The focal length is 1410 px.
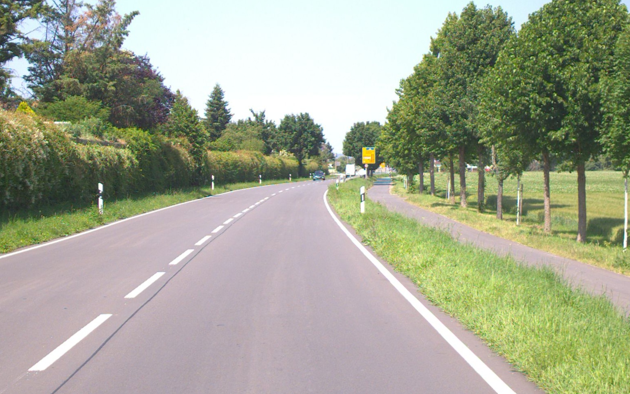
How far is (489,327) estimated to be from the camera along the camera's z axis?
42.9 ft

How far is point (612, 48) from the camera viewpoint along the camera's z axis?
1732 inches

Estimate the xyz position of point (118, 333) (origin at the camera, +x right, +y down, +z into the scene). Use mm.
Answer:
(-1815, 1252, 12955)

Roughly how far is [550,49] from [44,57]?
111 feet

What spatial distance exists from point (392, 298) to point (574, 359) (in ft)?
22.4

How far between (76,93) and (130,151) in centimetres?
1237

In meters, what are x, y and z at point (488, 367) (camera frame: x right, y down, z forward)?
(1.35, 1.32, 10.98)

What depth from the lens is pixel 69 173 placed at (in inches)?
1752

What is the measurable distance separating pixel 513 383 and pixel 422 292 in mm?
7476

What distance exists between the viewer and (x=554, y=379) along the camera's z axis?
10.0m

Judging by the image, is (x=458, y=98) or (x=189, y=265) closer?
(x=189, y=265)

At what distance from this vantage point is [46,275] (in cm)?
2008

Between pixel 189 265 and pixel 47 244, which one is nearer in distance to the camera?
pixel 189 265

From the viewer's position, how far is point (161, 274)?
20091 mm

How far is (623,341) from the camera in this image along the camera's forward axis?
11.1 m

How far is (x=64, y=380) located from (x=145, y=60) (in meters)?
69.9

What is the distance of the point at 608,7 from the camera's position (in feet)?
148

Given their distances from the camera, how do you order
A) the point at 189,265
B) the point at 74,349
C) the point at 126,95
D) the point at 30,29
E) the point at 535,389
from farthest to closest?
the point at 126,95
the point at 30,29
the point at 189,265
the point at 74,349
the point at 535,389

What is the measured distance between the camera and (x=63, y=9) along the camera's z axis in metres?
68.7

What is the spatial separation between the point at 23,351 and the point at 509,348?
407cm

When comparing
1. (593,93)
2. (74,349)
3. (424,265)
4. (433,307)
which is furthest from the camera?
(593,93)

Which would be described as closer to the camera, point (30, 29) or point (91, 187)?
point (91, 187)

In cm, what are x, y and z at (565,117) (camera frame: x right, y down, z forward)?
(798, -252, 4497)
